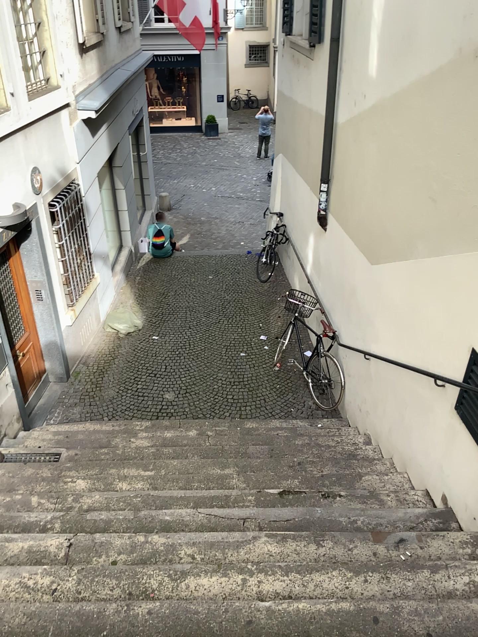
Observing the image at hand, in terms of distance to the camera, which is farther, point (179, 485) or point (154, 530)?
point (179, 485)

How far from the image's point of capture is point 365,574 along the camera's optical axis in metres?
2.60

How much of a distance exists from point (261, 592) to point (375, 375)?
103 inches

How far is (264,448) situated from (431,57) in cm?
328

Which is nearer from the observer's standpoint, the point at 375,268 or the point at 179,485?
the point at 179,485

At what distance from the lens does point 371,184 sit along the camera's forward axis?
478cm

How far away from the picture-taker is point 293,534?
9.89ft

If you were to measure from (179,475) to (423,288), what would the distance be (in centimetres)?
228

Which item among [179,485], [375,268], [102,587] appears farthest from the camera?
[375,268]

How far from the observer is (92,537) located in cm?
297

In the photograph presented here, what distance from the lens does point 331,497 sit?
3594mm

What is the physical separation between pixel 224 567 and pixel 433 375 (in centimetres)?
190

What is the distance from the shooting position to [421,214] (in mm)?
3748

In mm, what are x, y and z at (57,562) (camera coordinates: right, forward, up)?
(-917, 2688, -1274)

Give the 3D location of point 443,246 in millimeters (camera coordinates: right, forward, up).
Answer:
(1324, 3418, 421)

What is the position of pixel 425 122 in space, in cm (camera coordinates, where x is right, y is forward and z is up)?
(127, 357, 128)

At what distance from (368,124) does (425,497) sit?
3158mm

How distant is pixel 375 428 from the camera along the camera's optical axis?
15.7 feet

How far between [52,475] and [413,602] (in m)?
2.74

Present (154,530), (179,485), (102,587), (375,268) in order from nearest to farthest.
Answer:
1. (102,587)
2. (154,530)
3. (179,485)
4. (375,268)

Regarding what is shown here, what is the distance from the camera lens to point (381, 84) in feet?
14.2

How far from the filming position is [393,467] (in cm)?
432
